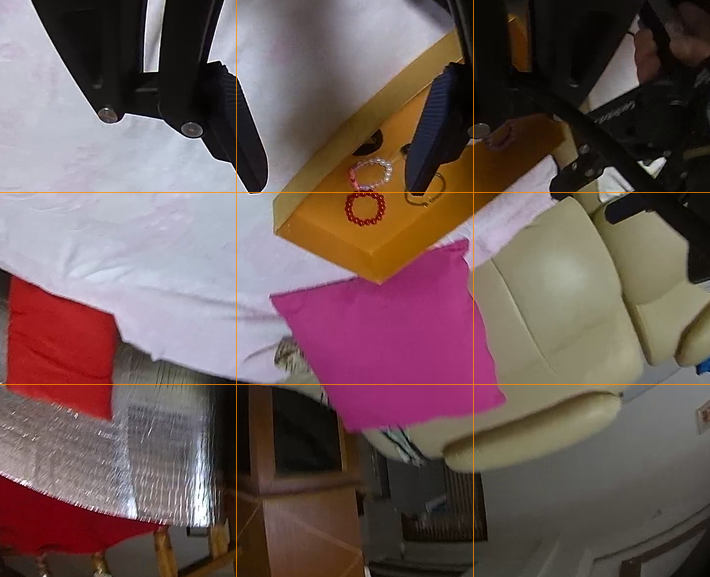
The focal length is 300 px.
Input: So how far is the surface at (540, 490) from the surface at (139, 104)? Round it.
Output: I get 4.49 m.
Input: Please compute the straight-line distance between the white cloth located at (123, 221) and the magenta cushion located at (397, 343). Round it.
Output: They're about 0.50 m apart.
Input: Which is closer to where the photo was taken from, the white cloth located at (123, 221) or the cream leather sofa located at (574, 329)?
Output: The closer one is the white cloth.
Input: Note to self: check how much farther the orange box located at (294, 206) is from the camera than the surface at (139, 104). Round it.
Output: Looks like 0.25 m.
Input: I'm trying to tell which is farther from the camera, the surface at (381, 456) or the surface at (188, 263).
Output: The surface at (381, 456).
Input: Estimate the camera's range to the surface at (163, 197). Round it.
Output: Maybe 0.33 m.
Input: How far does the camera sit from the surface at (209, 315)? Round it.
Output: I'd estimate 0.59 m.
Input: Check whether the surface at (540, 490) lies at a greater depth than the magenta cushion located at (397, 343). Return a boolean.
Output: true
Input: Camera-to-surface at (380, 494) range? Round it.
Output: Estimated at 3.99 m.
